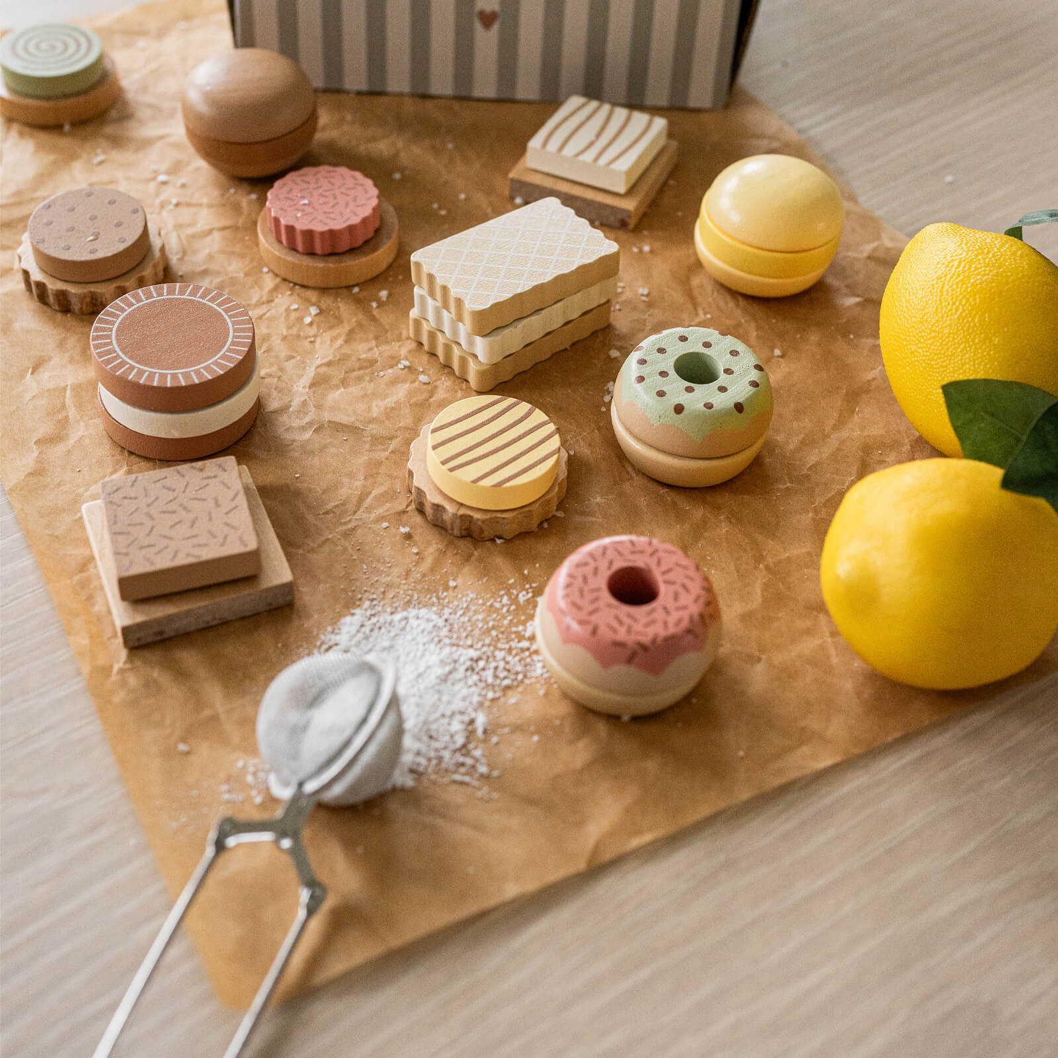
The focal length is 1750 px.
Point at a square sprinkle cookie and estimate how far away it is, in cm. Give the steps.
Pixel: (180, 528)
Edges: (108, 539), (250, 518)
Size in the image = sqrt((250 - 108)**2 + (539 - 518)**2) = 144 px
True size ~ 3.9 cm
Depth = focal length * true size / size in the image = 1750 * 3.9 / 144 = 47.4 cm
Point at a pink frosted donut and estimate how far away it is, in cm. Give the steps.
Pixel: (629, 625)
Edges: (539, 649), (715, 600)
Size in the image = sqrt((715 - 539)**2 + (649 - 600)**2) = 183 px
True size ~ 4.8 cm
Depth = focal length * true size / size in the image = 1750 * 4.8 / 183 = 45.9 cm
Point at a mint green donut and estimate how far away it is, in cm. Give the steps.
Pixel: (694, 394)
Edges: (618, 382), (770, 405)
Size in the image = sqrt((770 - 618)**2 + (405 - 382)**2) = 154 px
True size ~ 4.5 cm
Depth = focal length * true size / size in the image = 1750 * 4.5 / 154 = 51.1 cm
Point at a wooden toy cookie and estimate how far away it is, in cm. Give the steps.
Pixel: (200, 598)
Edges: (107, 596), (289, 570)
Size in the image = sqrt((289 - 107)**2 + (596 - 570)**2) = 184 px
True size ~ 5.1 cm
Depth = focal length * true size / size in the image = 1750 * 5.1 / 184 = 48.5 cm
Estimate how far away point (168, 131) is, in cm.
63.9
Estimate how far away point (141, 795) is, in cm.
45.1
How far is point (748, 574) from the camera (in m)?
0.51
